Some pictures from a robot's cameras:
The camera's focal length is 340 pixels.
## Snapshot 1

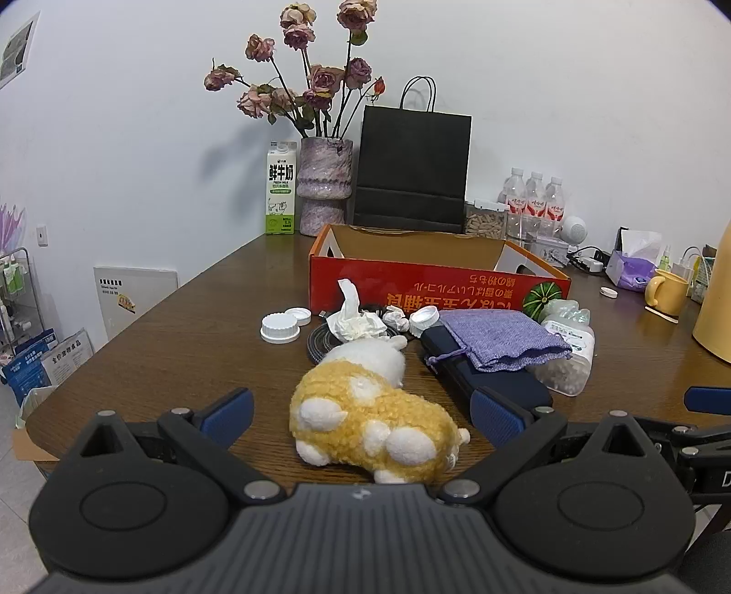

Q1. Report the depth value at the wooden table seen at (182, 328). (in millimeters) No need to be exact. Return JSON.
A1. {"result_mm": 345}

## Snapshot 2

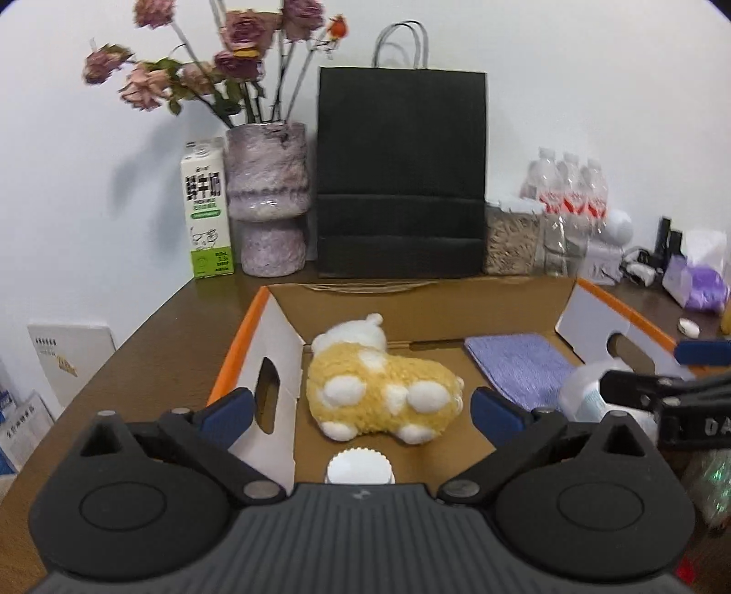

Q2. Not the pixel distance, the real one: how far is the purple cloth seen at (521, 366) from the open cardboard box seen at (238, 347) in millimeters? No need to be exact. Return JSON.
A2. {"result_mm": 238}

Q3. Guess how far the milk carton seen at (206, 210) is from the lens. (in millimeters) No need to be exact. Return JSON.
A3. {"result_mm": 495}

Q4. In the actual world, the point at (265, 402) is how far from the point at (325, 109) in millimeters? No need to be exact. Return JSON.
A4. {"result_mm": 413}

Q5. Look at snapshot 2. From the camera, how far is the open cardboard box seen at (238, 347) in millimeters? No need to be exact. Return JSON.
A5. {"result_mm": 199}

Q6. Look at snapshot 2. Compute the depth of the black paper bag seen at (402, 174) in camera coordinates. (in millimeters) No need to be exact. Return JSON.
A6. {"result_mm": 469}

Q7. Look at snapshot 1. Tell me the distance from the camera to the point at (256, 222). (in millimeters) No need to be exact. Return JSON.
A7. {"result_mm": 917}

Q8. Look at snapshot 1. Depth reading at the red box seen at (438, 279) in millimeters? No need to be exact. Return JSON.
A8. {"result_mm": 374}

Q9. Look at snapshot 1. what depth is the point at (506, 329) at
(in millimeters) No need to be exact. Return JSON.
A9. {"result_mm": 294}

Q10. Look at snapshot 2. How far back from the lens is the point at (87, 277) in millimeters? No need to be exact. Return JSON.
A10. {"result_mm": 638}

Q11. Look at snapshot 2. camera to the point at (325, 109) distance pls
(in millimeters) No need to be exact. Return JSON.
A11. {"result_mm": 432}

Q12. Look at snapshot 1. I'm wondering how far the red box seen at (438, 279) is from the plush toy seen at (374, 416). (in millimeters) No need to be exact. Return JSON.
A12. {"result_mm": 233}

